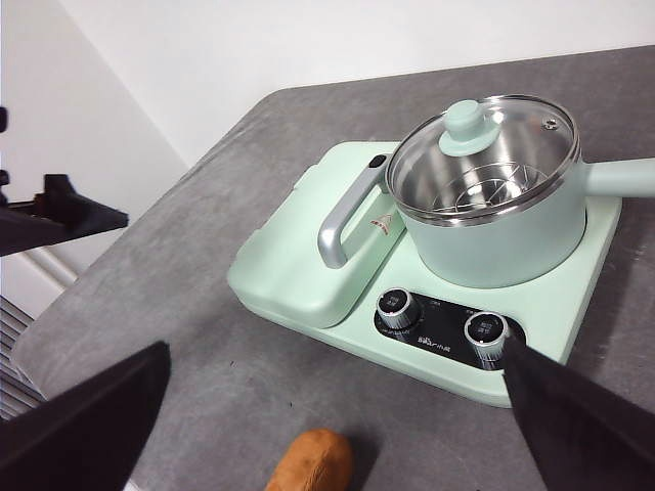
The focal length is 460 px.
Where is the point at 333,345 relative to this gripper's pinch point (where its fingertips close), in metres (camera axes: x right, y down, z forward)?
(-0.004, 0.072, 0.342)

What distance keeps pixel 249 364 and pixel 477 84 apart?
1.847 ft

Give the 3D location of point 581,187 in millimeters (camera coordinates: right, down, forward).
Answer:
(190, -44, 358)

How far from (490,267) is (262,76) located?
0.923 metres

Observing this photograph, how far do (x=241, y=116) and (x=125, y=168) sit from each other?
1.594 ft

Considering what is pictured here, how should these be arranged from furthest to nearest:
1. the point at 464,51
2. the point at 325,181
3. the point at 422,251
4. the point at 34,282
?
1. the point at 34,282
2. the point at 464,51
3. the point at 325,181
4. the point at 422,251

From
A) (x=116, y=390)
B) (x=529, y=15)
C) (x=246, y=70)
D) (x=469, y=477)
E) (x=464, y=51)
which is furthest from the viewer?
(x=246, y=70)

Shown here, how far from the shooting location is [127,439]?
0.102 meters

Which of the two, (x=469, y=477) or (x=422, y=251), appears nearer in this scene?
(x=469, y=477)

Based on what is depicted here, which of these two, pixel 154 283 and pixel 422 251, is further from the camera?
pixel 154 283

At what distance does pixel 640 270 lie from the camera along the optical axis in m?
0.414

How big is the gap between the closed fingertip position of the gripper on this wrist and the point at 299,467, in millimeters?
287

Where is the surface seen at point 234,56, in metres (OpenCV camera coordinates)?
(-0.248, -0.461, 1.139)

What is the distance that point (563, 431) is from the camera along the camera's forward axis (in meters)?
0.094

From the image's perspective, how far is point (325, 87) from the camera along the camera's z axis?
1019 mm

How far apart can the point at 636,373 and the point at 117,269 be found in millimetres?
783

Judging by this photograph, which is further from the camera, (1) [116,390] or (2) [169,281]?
(2) [169,281]

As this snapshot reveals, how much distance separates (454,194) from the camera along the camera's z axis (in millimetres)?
440

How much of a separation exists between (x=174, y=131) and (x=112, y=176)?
25.4 centimetres

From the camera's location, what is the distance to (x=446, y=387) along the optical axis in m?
0.379

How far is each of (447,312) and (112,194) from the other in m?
1.389

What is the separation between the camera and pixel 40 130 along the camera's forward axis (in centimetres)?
132.2

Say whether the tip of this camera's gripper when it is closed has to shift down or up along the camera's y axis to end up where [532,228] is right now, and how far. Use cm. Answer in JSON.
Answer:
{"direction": "up", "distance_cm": 4.2}

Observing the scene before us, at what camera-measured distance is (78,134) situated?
1.400m

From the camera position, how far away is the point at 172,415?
1.744 feet

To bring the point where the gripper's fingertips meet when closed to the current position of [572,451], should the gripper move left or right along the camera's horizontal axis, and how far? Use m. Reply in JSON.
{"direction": "right", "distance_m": 0.046}

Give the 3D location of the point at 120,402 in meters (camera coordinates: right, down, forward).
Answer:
(-0.046, 0.034, 0.098)
